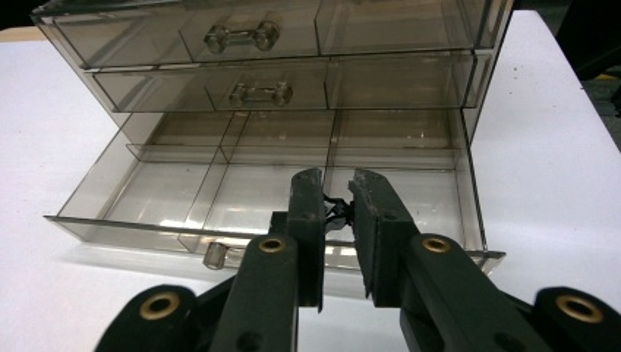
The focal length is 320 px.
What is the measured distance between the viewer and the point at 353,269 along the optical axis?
157mm

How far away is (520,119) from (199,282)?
8.92 inches

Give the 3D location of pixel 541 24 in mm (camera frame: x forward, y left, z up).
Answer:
(283, -208, 137)

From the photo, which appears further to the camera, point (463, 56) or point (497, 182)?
point (497, 182)

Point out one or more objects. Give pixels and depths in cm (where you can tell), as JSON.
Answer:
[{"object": "clear handle", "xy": [242, 37]}, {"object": "drawer", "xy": [169, 194], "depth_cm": 21.2}]

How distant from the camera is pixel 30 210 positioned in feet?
0.731

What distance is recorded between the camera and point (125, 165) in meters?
0.230

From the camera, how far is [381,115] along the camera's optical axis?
230 mm

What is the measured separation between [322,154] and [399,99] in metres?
0.063

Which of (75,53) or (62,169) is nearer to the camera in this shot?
(75,53)

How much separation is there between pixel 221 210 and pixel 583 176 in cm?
21.0

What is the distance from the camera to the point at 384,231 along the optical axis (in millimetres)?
76

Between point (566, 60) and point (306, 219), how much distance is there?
28.1cm

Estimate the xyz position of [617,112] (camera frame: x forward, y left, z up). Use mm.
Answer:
(994, -968, 203)

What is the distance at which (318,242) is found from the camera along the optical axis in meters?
0.076

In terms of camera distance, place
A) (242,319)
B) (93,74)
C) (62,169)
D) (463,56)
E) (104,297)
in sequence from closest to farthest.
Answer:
(242,319) < (463,56) < (104,297) < (93,74) < (62,169)

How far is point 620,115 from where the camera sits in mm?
979

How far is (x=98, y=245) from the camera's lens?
0.193 metres
